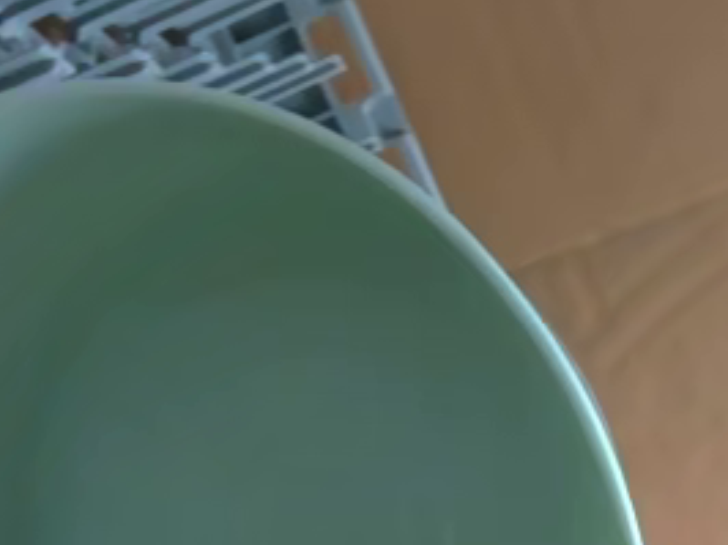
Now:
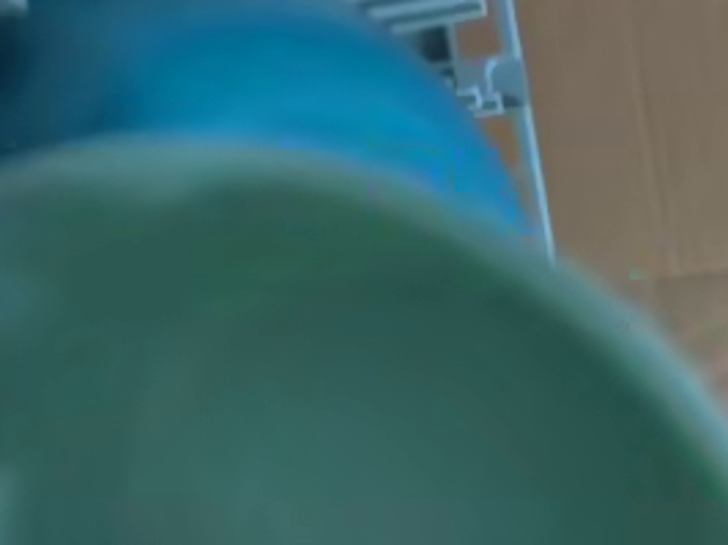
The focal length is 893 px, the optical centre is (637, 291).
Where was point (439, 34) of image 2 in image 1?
[315, 91]
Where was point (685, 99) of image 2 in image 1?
[557, 87]
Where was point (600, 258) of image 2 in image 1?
[518, 245]
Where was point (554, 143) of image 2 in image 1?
[451, 153]
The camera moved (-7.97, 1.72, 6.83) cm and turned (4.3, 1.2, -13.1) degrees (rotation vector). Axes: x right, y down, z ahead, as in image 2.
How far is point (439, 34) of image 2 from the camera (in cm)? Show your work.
In image 1: (315, 91)
Lens distortion: small
With the camera's turn undone = (315, 91) rotated by (-4.3, -1.2, 13.1) degrees = (345, 90)
Disparity in x = 345 - 439 = -94 px
Pixels from centre = 345 - 637 = -292 px
Depth = (focal length * move right - pixels from centre * move ahead) / disparity = (893 * (-7.97) - (-292) * 6.83) / (-94) = (-7117.21 - (-1994.36)) / (-94) = -5122.85 / (-94) = 54.5 cm
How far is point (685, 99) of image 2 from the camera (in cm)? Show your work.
In image 1: (557, 87)
Lens distortion: small
With the camera's turn undone = (557, 87) rotated by (-4.3, -1.2, 13.1) degrees = (580, 141)
Disparity in x = 580 - 685 = -105 px
Pixels from centre = 580 - 637 = -57 px
Depth = (focal length * move right - pixels from centre * move ahead) / disparity = (893 * (-7.97) - (-57) * 6.83) / (-105) = (-7117.21 - (-389.31)) / (-105) = -6727.9 / (-105) = 64.1 cm
